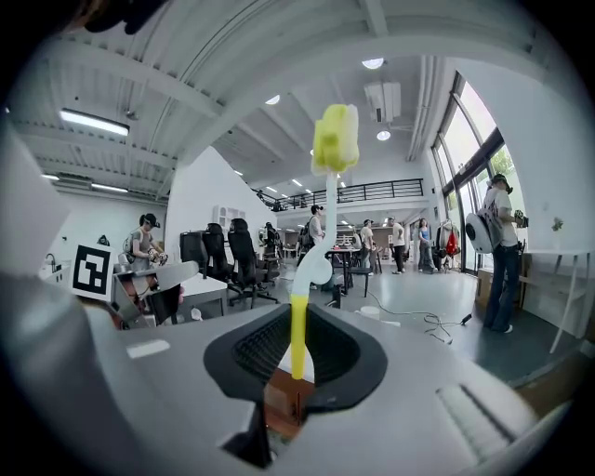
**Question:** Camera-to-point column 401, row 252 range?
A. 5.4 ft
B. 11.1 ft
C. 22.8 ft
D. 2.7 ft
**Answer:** B. 11.1 ft

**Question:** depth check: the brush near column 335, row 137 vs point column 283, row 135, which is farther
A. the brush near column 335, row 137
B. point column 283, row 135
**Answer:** B. point column 283, row 135

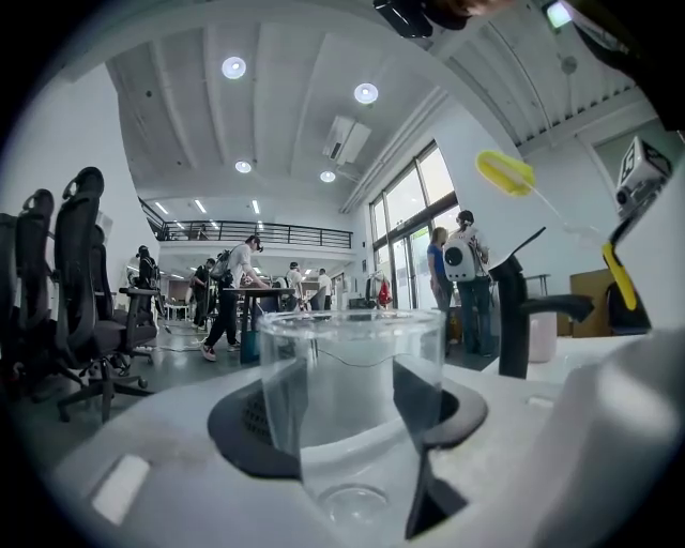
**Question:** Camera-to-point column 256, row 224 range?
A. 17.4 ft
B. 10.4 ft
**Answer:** A. 17.4 ft

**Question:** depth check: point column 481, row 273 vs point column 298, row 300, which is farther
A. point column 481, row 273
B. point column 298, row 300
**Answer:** B. point column 298, row 300

